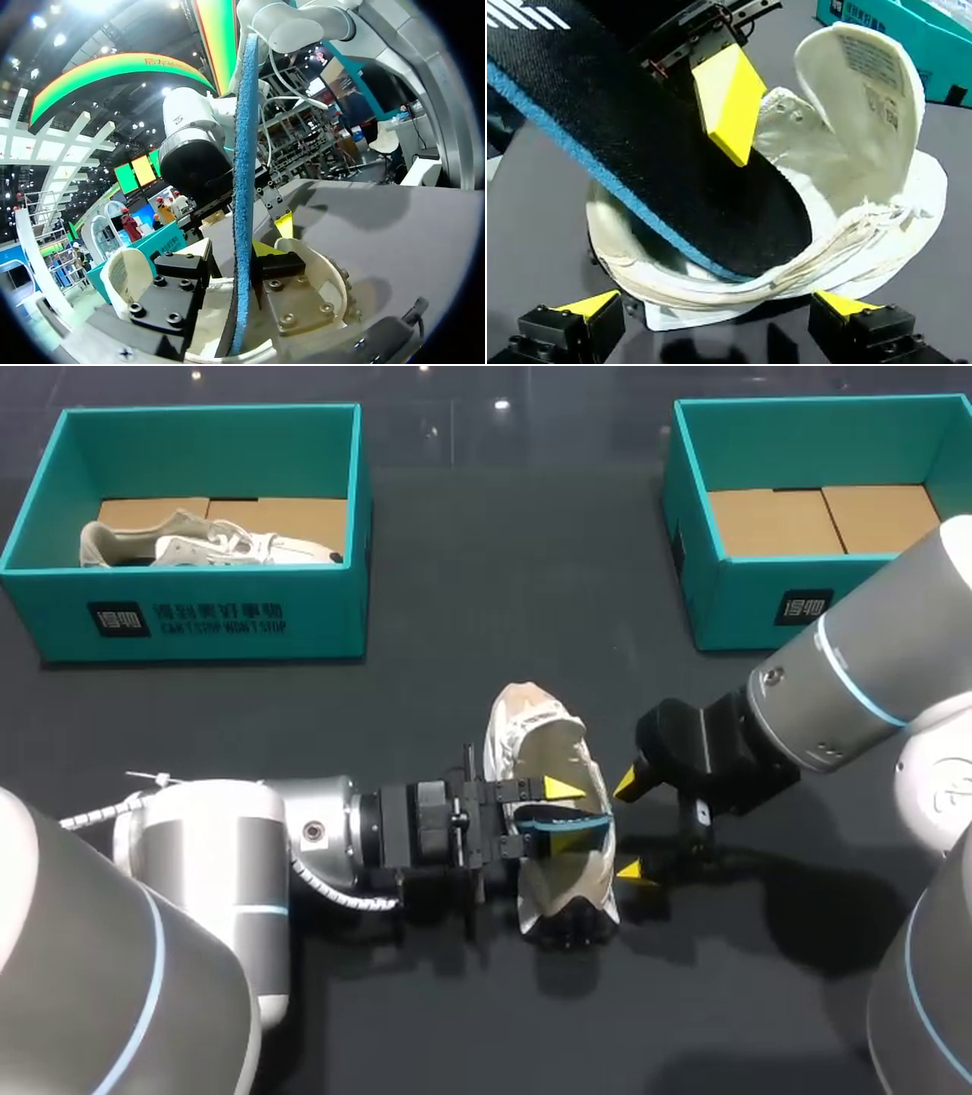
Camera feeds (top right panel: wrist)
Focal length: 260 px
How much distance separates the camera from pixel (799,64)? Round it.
12 cm
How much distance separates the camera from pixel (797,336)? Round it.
16 cm
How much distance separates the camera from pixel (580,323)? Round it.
6 cm
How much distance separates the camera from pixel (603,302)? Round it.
9 cm
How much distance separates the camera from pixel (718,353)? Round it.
16 cm
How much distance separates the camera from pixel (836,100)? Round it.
13 cm
